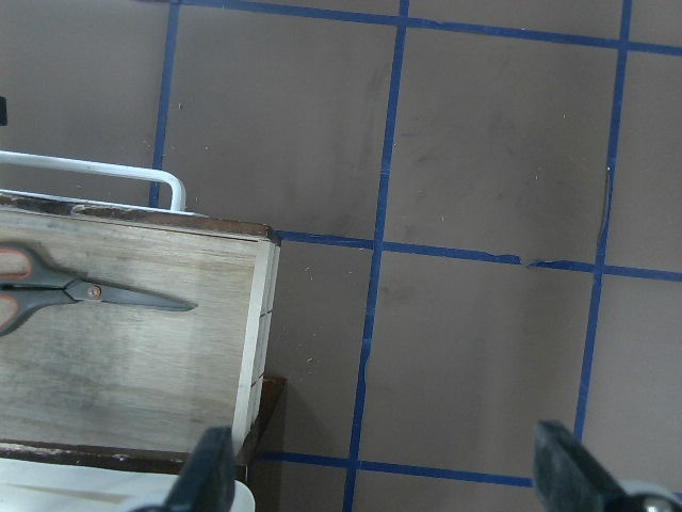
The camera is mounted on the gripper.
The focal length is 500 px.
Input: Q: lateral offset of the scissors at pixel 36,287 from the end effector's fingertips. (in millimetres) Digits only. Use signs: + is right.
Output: -266
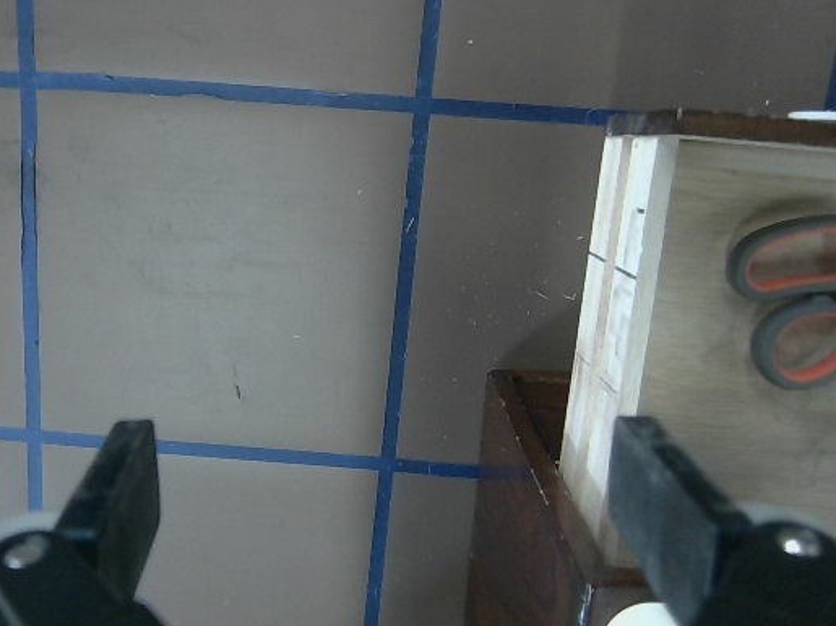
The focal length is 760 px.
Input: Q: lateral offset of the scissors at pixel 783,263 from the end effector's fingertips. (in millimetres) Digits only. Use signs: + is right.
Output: +191
